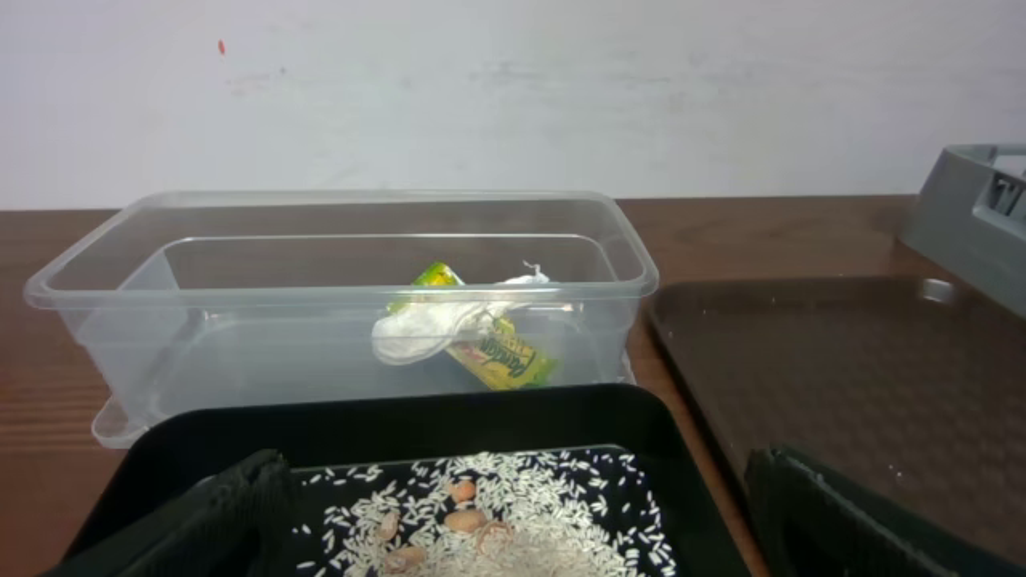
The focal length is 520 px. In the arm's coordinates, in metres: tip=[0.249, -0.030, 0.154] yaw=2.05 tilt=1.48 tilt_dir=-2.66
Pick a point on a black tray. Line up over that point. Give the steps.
Black tray: at (597, 415)
Where the gripper would land: below the image
Error right in the image: about 0.053 m
Error up in the image: about 0.152 m
Image right, in the arm's axes = (cos(yaw), sin(yaw)) = (cos(2.05), sin(2.05)) = (-0.461, 0.887)
Image up, in the arm's axes = (-sin(yaw), cos(yaw)) = (-0.887, -0.461)
Move = error right * image right + error up * image up = 0.053 * (-0.461, 0.887) + 0.152 * (-0.887, -0.461) = (-0.159, -0.023) m
New position = tip + move = (0.249, -0.030) + (-0.159, -0.023) = (0.090, -0.053) m
Length of the move = sqrt((-0.159)^2 + (-0.023)^2) = 0.161 m
Lined up already (within 0.02 m)? 0.161 >= 0.02, so no
